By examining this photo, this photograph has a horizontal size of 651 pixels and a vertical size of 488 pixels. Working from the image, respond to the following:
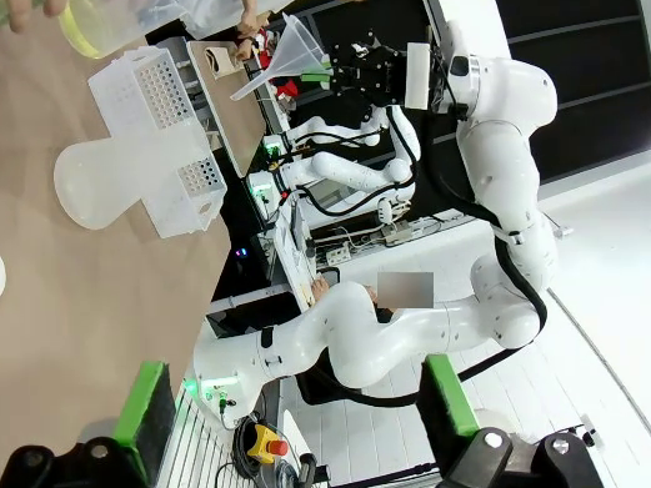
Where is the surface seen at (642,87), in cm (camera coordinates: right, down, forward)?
(384.0, -185.2, 424.8)

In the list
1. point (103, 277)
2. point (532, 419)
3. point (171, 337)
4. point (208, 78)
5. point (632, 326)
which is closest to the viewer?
point (103, 277)

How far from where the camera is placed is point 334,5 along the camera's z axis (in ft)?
13.49

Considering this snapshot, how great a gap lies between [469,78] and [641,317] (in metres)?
3.46

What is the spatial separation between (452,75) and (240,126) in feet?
5.66

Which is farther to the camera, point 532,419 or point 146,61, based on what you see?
point 532,419

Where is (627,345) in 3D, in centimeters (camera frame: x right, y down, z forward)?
(227.8, 74.9, 280.2)

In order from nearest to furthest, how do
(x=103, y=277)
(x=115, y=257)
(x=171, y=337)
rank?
(x=103, y=277)
(x=115, y=257)
(x=171, y=337)

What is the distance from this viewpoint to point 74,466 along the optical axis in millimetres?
84

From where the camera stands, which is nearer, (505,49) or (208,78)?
(208,78)

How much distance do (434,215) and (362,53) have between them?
4.71 meters

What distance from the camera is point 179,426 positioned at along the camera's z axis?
78.1cm

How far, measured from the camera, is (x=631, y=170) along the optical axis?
452.4 centimetres

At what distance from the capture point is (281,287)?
2.14m

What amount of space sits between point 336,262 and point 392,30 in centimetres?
265.1

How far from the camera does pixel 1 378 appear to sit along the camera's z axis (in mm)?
282

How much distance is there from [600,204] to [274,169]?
12.750 feet

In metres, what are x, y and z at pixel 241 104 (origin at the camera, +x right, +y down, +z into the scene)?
(-0.435, -0.739, 2.276)

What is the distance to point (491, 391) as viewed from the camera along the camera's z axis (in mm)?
2991

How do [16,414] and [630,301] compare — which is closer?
[16,414]

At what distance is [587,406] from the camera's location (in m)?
2.56

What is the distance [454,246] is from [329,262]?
146.5cm

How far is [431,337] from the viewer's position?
0.83m
